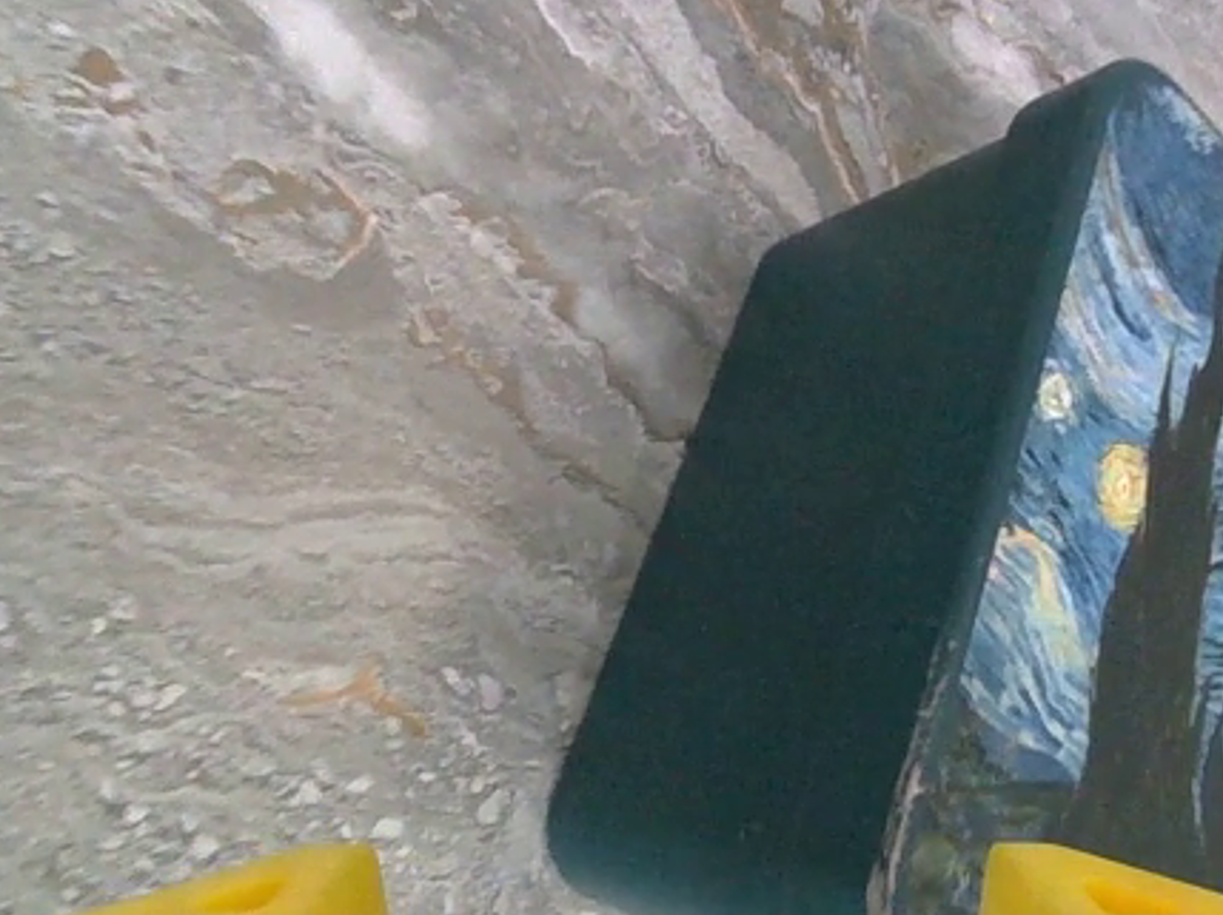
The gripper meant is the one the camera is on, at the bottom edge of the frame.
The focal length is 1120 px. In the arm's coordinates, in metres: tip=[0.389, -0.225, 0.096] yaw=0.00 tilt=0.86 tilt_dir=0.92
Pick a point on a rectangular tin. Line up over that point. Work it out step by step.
Rectangular tin: pixel (839, 543)
Going straight down, the gripper lands at: (365, 828)
Error right in the image ≈ 0.039 m
Error up in the image ≈ 0.036 m
Image right, in the arm's axes = (cos(yaw), sin(yaw)) = (cos(0.00), sin(0.00)) = (1.000, 0.000)
Image up, in the arm's axes = (-sin(yaw), cos(yaw)) = (0.000, 1.000)
Move = error right × image right + error up × image up = 0.039 × (1.000, 0.000) + 0.036 × (0.000, 1.000) = (0.039, 0.036) m
Target = tip + move = (0.389, -0.225) + (0.039, 0.036) = (0.428, -0.189) m
Length of the move = √(0.039² + 0.036²) = 0.053 m
Lined up before the move (within 0.02 m)? 0.053 ≥ 0.02, so no
